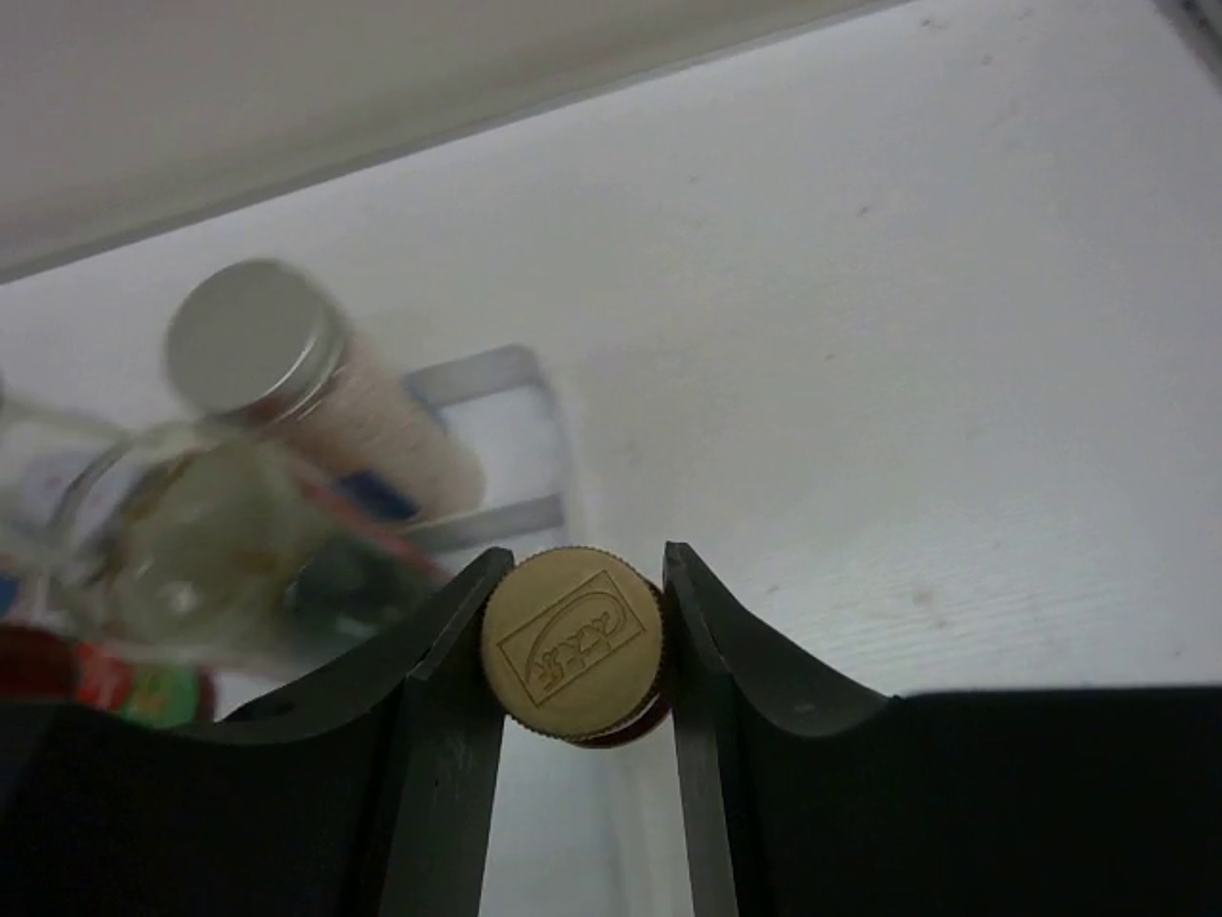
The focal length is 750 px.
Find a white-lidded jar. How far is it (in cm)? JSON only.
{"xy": [264, 354], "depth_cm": 23.8}
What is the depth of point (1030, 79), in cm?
40.6
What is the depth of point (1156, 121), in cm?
38.0
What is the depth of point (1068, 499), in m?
0.318
